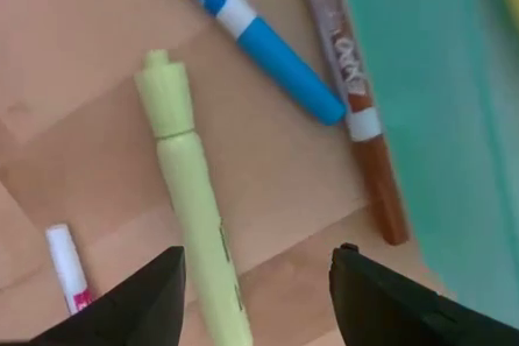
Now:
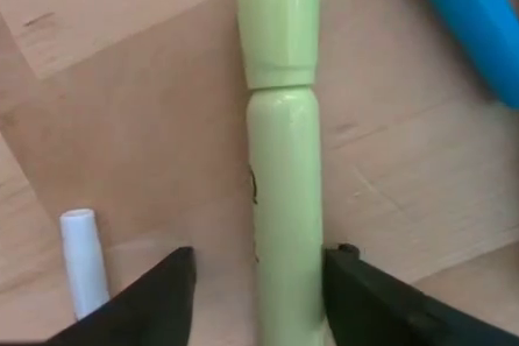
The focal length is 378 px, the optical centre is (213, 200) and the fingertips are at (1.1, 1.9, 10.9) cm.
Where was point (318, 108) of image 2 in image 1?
[201, 144]
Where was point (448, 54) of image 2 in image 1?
[282, 96]
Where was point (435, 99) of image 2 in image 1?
[281, 125]
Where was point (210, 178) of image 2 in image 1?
[141, 195]
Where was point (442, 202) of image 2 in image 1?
[299, 190]
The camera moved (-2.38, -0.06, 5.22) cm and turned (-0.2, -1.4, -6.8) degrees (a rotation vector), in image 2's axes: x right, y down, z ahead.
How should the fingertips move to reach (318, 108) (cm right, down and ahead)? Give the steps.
Same point in image 1: (201, 144)
Lens distortion: small
Corrected for the turn = (201, 144) rotated by (0.2, 1.4, 6.8) degrees = (217, 142)
Parallax in x = 217 - 318 = -101 px
Pixels from centre = 217 - 213 = 4 px
Depth = (focal length * move right - pixels from centre * move ahead) / parallax = (378 * (-2.38) - 4 * 5.22) / (-101) = (-899.64 - 20.88) / (-101) = -920.52 / (-101) = 9.1 cm
Right of the camera = (x - centre x) * depth / focal length = (318 - 213) * 9.1 / 378 = 2.5 cm
Down from the camera = (y - centre y) * depth / focal length = (108 - 200) * 9.1 / 378 = -2.2 cm
Offset = (right, down, depth) - fingertips = (2.5, -2.2, 9.1) - (1.1, 1.9, 10.9) = (1.4, -4.1, -1.8) cm
If I closed now, would that point be between the fingertips? no
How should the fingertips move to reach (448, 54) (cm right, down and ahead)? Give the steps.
Same point in image 1: (282, 96)
Lens distortion: small
Corrected for the turn = (282, 96) rotated by (0.2, 1.4, 6.8) degrees = (304, 104)
Parallax in x = 304 - 448 = -144 px
Pixels from centre = 304 - 213 = 91 px
Depth = (focal length * move right - pixels from centre * move ahead) / parallax = (378 * (-2.38) - 91 * 5.22) / (-144) = (-899.64 - 475.02) / (-144) = -1374.66 / (-144) = 9.5 cm
Right of the camera = (x - centre x) * depth / focal length = (448 - 213) * 9.5 / 378 = 5.9 cm
Down from the camera = (y - centre y) * depth / focal length = (54 - 200) * 9.5 / 378 = -3.7 cm
Offset = (right, down, depth) - fingertips = (5.9, -3.7, 9.5) - (1.1, 1.9, 10.9) = (4.8, -5.6, -1.4) cm
If I closed now, would that point be between the fingertips? no
